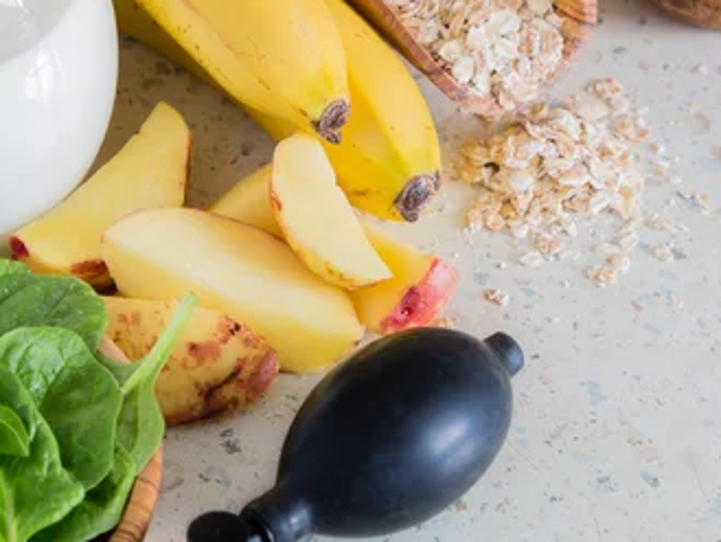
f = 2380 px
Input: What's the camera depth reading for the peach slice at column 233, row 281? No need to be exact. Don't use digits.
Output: Seventy-three centimetres.
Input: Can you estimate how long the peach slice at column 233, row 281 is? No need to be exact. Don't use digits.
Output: Eight centimetres.
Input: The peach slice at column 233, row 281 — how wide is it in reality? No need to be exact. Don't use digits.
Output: Three centimetres.
